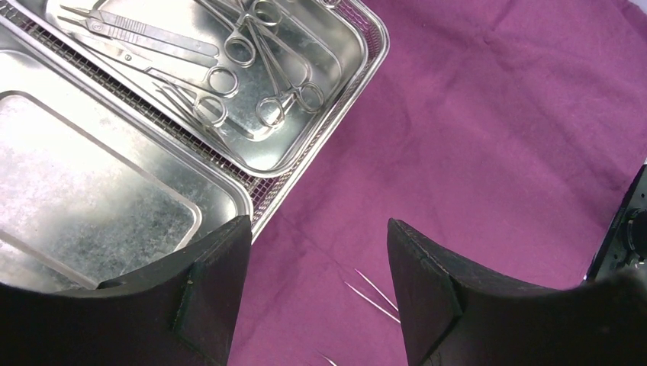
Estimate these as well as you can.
the cloth at (486, 146) depth: 38.1 cm.
distance from fingertips to the tray at (111, 200): 20.2 cm.
the cloth at (486, 146) left-right relation to gripper: Right.
